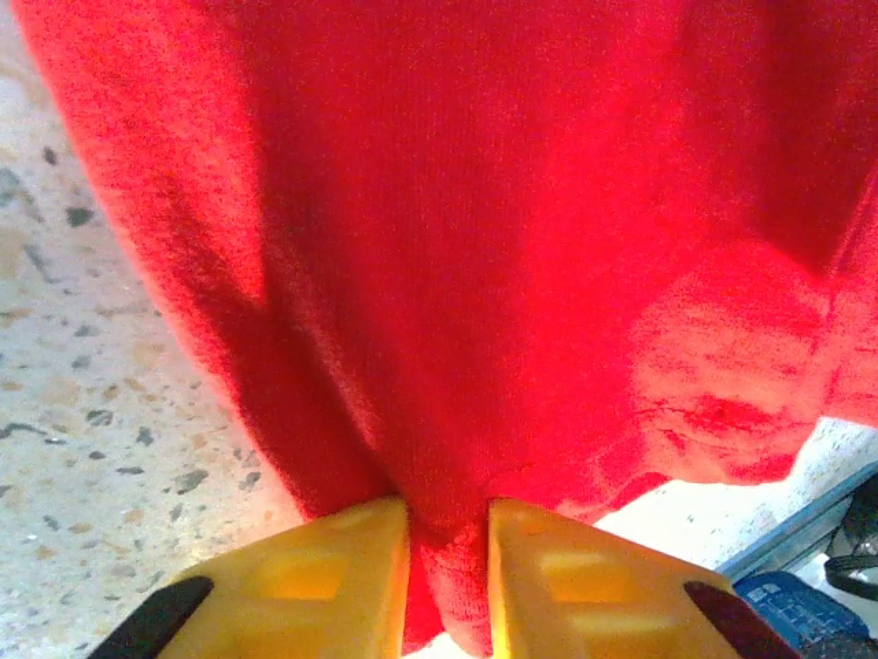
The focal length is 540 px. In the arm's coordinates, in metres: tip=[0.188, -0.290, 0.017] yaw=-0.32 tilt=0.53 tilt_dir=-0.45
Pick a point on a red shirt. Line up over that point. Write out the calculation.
Red shirt: at (521, 247)
Spot straight below the gripper: (446, 525)
Error right in the picture ≈ 0.016 m
Error up in the picture ≈ 0.046 m
Picture right, in the arm's axes = (cos(yaw), sin(yaw)) = (cos(-0.32), sin(-0.32)) = (0.949, -0.315)
Picture up, in the arm's axes = (-sin(yaw), cos(yaw)) = (0.315, 0.949)
Move = error right × picture right + error up × picture up = 0.016 × (0.949, -0.315) + 0.046 × (0.315, 0.949) = (0.030, 0.039) m
Target = tip + move = (0.188, -0.290) + (0.030, 0.039) = (0.218, -0.251) m
Distance to move = √(0.030² + 0.039²) = 0.049 m
Lined up before moving (within 0.02 m)? 0.049 ≥ 0.02, so no
